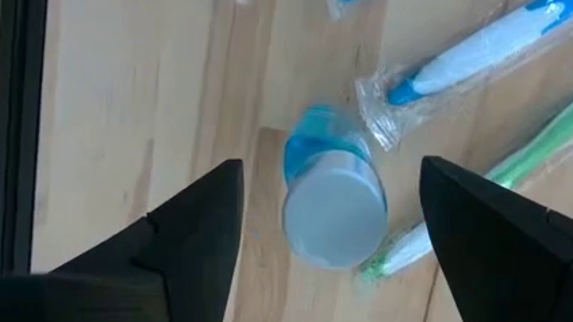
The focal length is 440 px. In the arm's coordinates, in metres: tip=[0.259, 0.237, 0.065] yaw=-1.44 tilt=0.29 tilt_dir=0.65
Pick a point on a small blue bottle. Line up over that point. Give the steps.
Small blue bottle: pixel (335, 206)
Spot straight below the gripper: (341, 180)
Offset right in the image ≈ -0.001 m
Offset up in the image ≈ -0.002 m
Image right, in the arm's axes = (cos(yaw), sin(yaw)) = (cos(-1.44), sin(-1.44)) = (0.130, -0.991)
Image up, in the arm's axes = (-sin(yaw), cos(yaw)) = (0.991, 0.130)
Move = offset right * image right + offset up * image up = -0.001 * (0.130, -0.991) + (-0.002) * (0.991, 0.130) = (-0.002, 0.001) m
Goal = tip + move = (0.259, 0.237) + (-0.002, 0.001) = (0.257, 0.238) m
Length of the move = sqrt((-0.002)^2 + 0.001^2) = 0.002 m
Lined up before moving (within 0.02 m)? 0.002 < 0.02, so yes
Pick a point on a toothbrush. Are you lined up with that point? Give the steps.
Toothbrush: pixel (531, 22)
Spot straight below the gripper: (341, 180)
Offset right in the image ≈ 0.066 m
Offset up in the image ≈ 0.044 m
Image right, in the arm's axes = (cos(yaw), sin(yaw)) = (cos(-1.44), sin(-1.44)) = (0.130, -0.991)
Image up, in the arm's axes = (-sin(yaw), cos(yaw)) = (0.991, 0.130)
Move = offset right * image right + offset up * image up = 0.066 * (0.130, -0.991) + 0.044 * (0.991, 0.130) = (0.052, -0.060) m
Goal = tip + move = (0.259, 0.237) + (0.052, -0.060) = (0.311, 0.177) m
Length of the move = sqrt(0.052^2 + (-0.060)^2) = 0.079 m
Lined up (within 0.02 m)? 0.079 >= 0.02, so no
